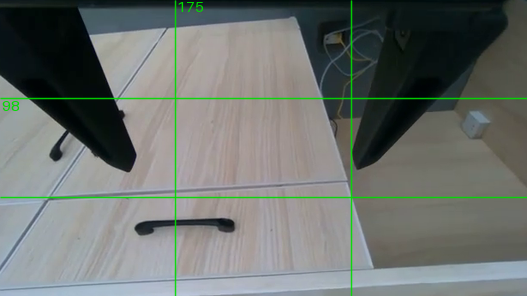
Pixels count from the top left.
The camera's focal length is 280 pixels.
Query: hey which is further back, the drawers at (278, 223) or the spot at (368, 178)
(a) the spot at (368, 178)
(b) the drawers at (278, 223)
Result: (a)
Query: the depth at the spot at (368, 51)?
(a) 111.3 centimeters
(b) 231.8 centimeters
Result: (a)
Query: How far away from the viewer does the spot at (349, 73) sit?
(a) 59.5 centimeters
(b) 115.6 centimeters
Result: (b)
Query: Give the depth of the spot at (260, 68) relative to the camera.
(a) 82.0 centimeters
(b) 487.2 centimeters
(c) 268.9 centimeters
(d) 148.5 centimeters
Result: (a)
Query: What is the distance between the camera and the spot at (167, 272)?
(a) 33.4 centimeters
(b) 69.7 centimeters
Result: (a)
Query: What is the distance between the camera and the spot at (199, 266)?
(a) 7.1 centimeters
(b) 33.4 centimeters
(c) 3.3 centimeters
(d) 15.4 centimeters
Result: (b)
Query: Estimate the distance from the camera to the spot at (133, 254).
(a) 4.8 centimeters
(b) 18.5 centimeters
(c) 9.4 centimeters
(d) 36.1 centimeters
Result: (d)
